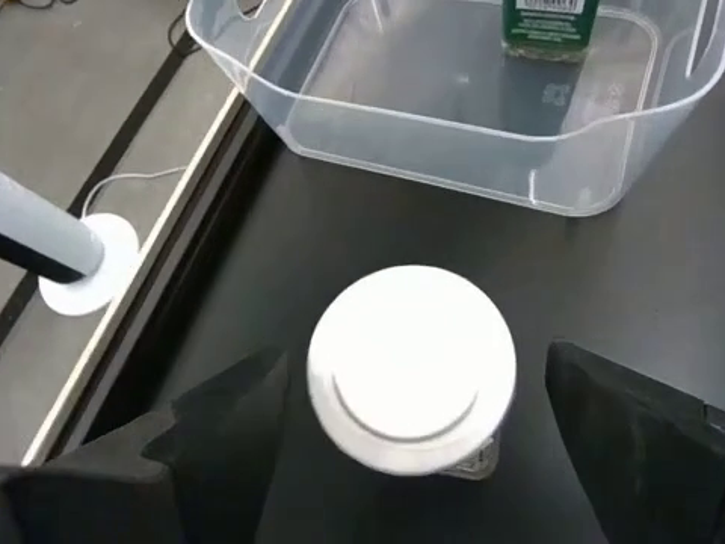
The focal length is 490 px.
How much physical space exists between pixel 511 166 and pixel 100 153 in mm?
1627

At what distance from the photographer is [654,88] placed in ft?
0.75

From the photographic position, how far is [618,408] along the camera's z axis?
0.255ft

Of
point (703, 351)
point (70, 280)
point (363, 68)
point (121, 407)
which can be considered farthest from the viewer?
point (70, 280)

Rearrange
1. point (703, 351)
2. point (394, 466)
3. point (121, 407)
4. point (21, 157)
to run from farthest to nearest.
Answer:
1. point (21, 157)
2. point (121, 407)
3. point (703, 351)
4. point (394, 466)

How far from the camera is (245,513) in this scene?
80mm

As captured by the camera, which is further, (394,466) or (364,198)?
(364,198)

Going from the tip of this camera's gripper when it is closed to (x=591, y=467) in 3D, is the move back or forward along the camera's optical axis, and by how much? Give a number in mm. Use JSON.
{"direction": "back", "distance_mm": 22}

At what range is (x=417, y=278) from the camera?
109 millimetres

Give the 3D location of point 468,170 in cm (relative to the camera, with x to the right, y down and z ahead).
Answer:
(4.6, -4.4, 21.2)

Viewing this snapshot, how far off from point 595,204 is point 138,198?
1445mm

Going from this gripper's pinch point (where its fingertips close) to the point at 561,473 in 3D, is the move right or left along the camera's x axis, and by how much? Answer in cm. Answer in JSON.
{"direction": "right", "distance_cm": 6.3}

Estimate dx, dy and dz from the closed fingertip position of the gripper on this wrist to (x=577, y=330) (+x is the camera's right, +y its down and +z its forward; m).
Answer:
(0.076, 0.004, 0.091)

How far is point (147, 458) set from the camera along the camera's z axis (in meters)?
0.06

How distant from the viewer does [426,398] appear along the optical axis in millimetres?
98

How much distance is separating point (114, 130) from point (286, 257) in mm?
1566

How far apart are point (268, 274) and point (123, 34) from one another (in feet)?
6.12

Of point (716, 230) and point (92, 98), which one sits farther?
point (92, 98)

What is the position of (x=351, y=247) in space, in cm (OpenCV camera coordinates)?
(-0.5, -1.2, 23.9)

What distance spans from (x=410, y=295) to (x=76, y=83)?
1.96 m

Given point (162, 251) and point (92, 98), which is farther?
point (92, 98)

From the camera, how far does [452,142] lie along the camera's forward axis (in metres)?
0.19

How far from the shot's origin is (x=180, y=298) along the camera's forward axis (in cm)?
24.1

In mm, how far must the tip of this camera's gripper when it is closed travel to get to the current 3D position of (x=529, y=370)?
108

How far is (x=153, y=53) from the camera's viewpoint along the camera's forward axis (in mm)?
1641

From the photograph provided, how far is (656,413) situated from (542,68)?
22.2cm

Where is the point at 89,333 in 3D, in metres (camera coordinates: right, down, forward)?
(-0.711, 0.160, 1.288)
